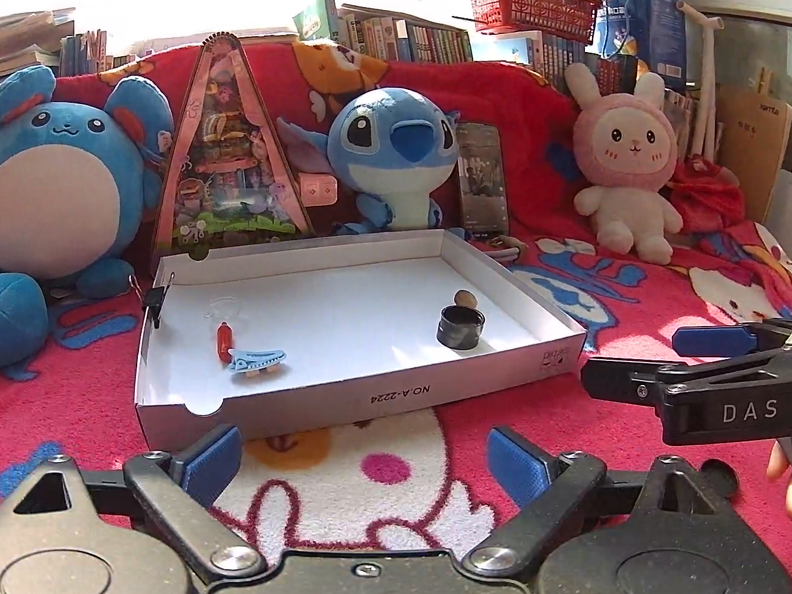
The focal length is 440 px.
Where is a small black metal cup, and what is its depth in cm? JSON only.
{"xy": [459, 325], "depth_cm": 31.8}
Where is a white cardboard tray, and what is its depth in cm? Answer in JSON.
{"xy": [351, 306], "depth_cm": 37.5}
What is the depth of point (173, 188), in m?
0.383
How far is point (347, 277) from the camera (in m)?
0.425
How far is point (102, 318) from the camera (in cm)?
33.8
